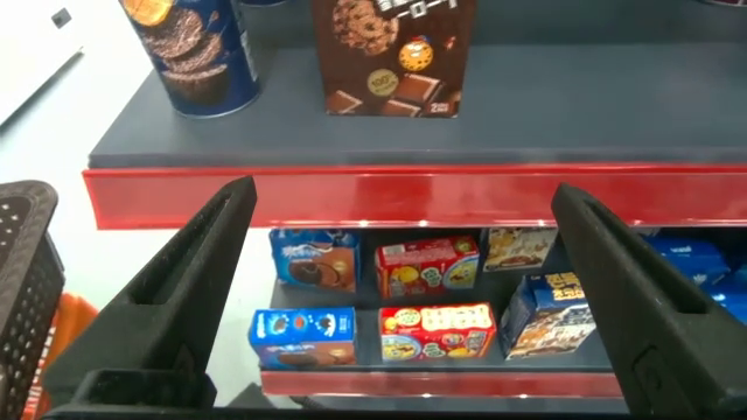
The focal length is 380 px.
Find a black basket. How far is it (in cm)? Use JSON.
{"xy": [23, 280], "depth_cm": 23.7}
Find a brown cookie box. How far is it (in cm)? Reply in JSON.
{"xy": [391, 53], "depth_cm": 21.1}
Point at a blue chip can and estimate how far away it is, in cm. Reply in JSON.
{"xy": [196, 53], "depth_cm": 22.1}
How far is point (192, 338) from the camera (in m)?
0.084
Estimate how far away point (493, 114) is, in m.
0.247
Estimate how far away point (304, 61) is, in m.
0.294
